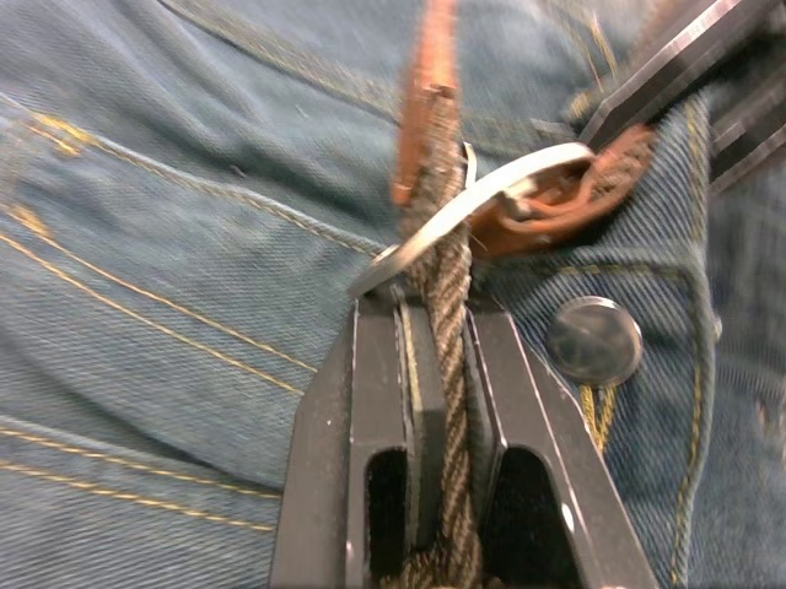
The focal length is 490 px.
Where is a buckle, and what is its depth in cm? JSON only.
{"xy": [501, 179], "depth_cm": 7.5}
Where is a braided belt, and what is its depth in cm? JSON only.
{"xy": [453, 416], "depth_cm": 6.4}
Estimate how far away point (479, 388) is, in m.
0.064
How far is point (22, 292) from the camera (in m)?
0.097
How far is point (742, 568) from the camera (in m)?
0.086
